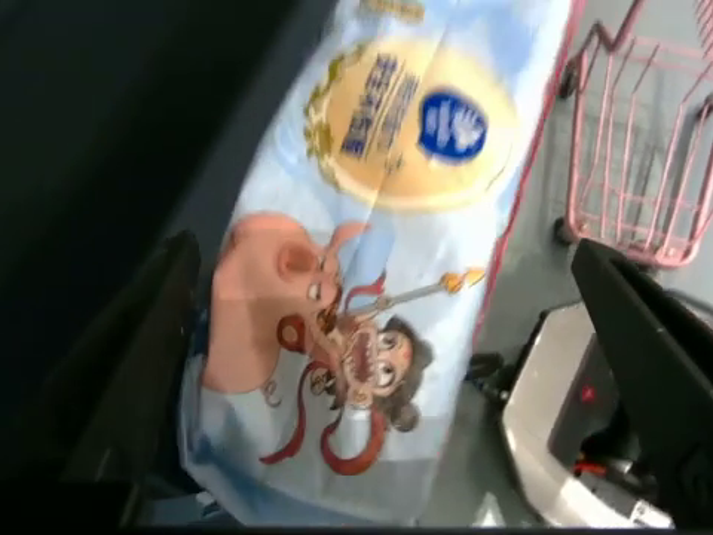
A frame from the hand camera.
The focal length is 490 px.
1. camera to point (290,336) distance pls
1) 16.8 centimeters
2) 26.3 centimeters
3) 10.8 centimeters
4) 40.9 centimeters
3) 10.8 centimeters
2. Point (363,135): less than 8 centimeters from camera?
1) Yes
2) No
2) No
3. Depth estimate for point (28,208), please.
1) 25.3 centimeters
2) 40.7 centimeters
1) 25.3 centimeters
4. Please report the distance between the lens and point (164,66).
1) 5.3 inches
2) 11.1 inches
2) 11.1 inches
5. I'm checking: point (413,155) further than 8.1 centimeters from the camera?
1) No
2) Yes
2) Yes
